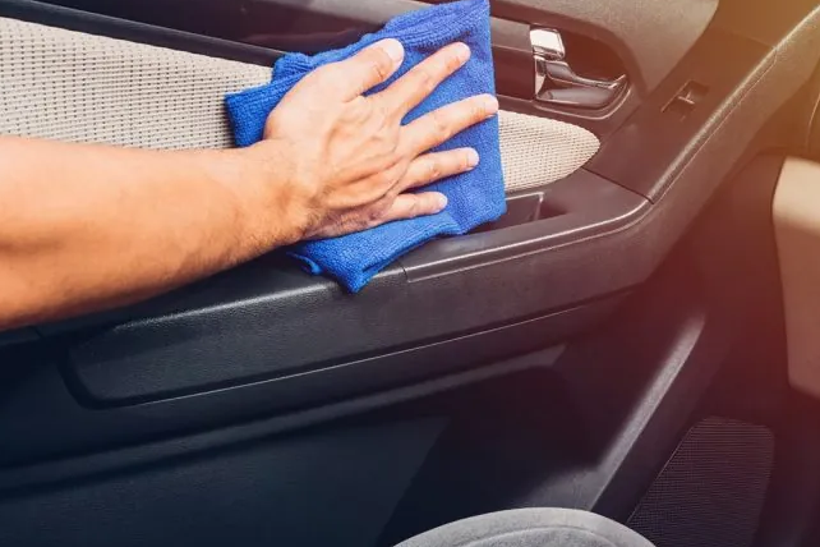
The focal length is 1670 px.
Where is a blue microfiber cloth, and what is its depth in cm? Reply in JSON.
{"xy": [456, 188], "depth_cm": 135.5}
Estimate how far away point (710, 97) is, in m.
1.431
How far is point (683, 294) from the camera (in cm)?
150.1
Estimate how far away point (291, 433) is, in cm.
133.3
